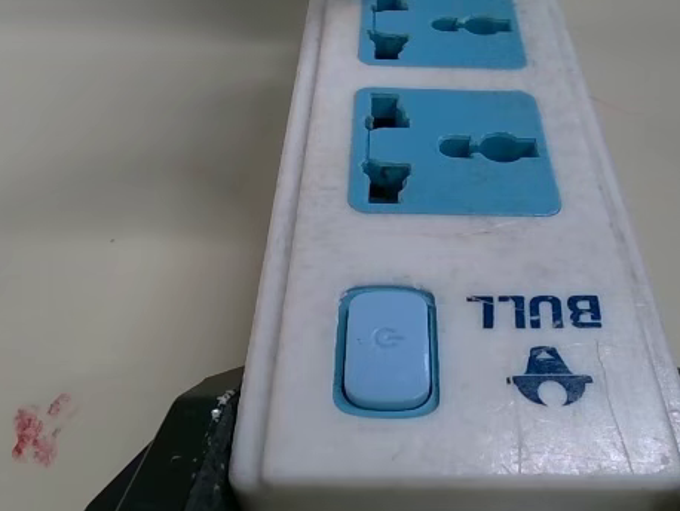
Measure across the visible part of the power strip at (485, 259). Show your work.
True span ≈ 5.9 cm
Edge pixels: (253, 333), (625, 216)
Span in the image = √((625 - 253)² + (333 - 216)²) = 390 px
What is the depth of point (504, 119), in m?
0.103
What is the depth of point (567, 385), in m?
0.072
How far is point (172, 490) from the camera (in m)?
0.061
